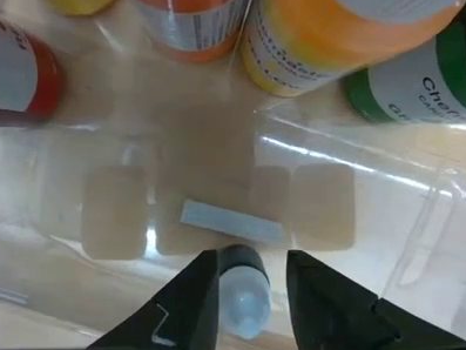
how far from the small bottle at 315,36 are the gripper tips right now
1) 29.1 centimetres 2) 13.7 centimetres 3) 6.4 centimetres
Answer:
3) 6.4 centimetres
